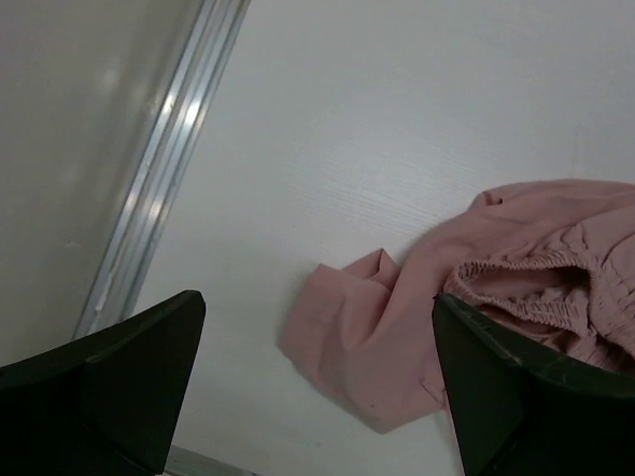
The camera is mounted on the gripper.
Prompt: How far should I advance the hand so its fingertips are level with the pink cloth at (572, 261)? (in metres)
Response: To be level with the pink cloth at (572, 261), the gripper must still advance 0.16 m.

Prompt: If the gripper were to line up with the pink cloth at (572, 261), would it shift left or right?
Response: Measured against the claw, the pink cloth at (572, 261) lies right.

